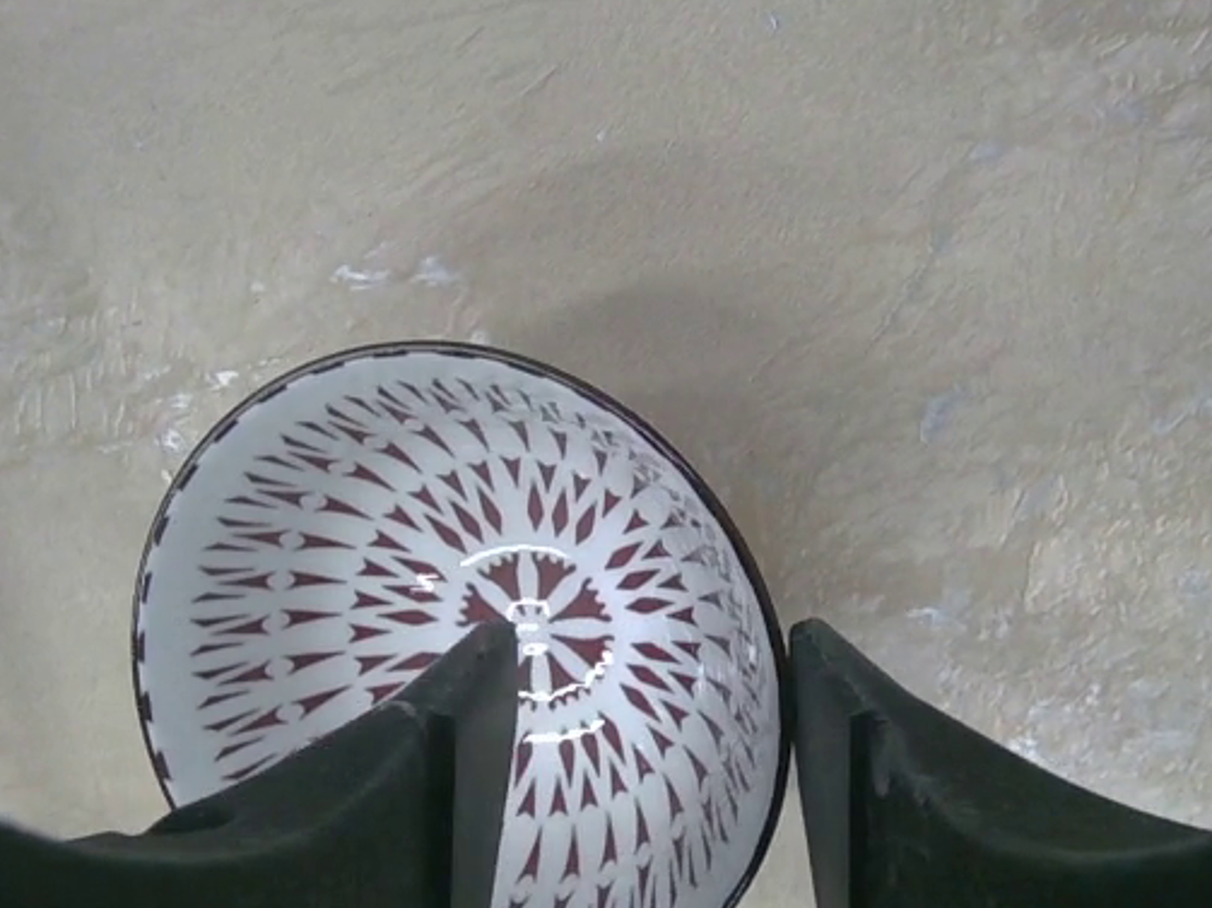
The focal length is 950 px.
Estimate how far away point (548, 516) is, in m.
0.19
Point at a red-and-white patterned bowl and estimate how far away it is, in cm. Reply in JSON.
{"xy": [406, 492], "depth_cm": 18.2}
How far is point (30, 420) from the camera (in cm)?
21.8
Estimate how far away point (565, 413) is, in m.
0.16
